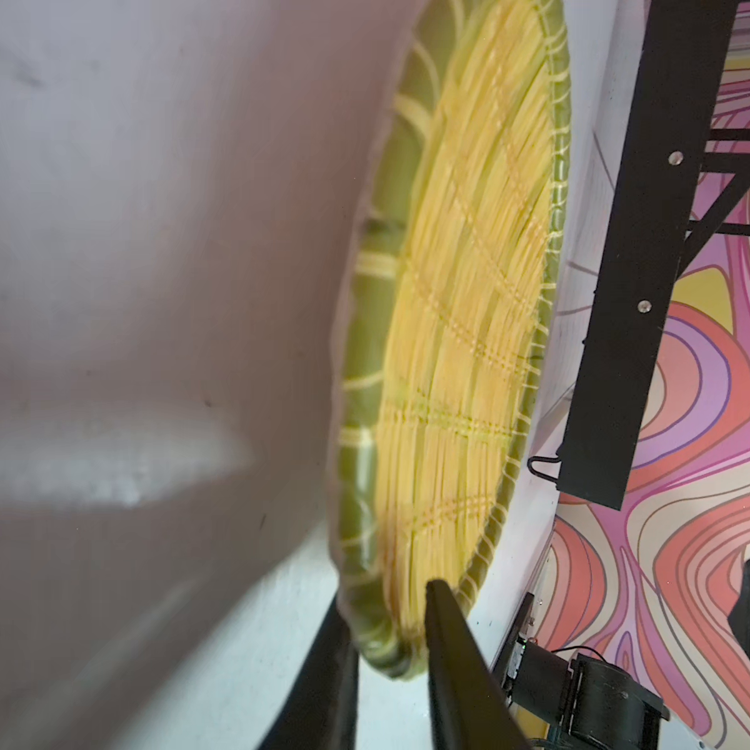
Along the gripper's forward direction, how far do the fingertips have left to the round yellow woven-look plate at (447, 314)?
About 4.7 cm.

how much do i slide the jaws over and up or down so they're lined up on the round yellow woven-look plate
1.5 cm to the right / 4.9 cm up.

